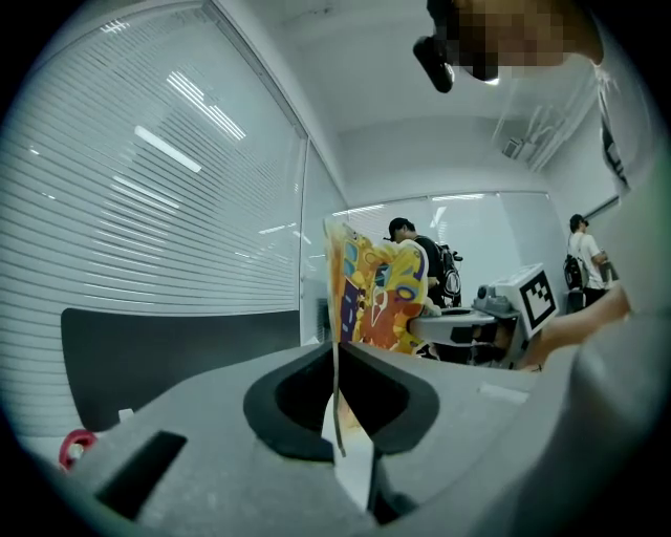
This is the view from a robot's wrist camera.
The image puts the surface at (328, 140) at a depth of 1.8 m.
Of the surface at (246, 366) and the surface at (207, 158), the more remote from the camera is the surface at (207, 158).
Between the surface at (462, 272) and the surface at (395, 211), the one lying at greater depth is the surface at (395, 211).
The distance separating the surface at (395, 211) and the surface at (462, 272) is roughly 1.3 m.
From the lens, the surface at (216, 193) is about 0.4 m away.
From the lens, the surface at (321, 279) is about 1.2 m away.
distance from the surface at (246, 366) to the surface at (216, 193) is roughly 0.6 m
